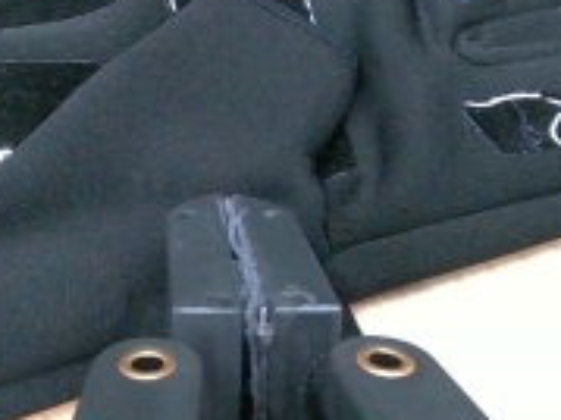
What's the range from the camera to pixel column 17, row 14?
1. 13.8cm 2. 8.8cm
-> 1
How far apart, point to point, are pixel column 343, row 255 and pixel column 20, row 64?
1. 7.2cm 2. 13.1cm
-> 1
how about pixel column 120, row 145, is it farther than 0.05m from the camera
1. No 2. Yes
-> 2
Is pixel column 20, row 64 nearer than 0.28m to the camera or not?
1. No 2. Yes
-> 2
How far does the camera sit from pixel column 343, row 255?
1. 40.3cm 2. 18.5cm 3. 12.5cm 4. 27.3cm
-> 3
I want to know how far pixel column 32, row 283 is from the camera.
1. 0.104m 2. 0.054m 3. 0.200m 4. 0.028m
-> 1
